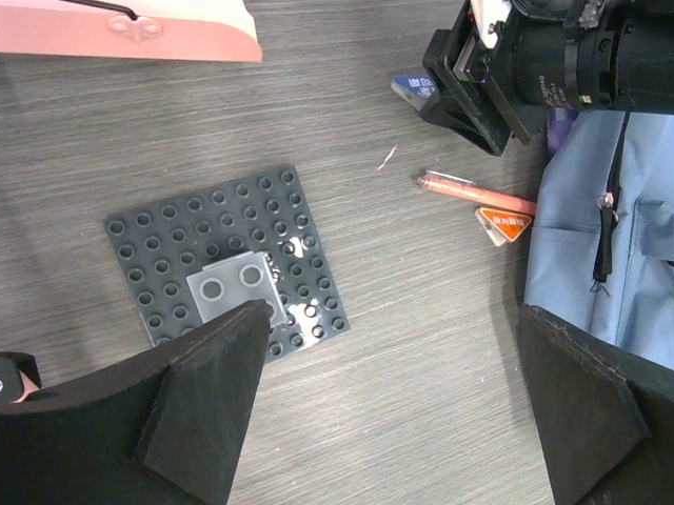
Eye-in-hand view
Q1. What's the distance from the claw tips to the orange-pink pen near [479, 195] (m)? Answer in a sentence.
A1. The distance from the fingertips to the orange-pink pen near [479, 195] is 0.239 metres.

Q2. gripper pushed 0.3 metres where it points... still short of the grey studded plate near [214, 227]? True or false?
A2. false

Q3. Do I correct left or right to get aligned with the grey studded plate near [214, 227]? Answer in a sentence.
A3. With respect to the fingers, the grey studded plate near [214, 227] is located on the left.

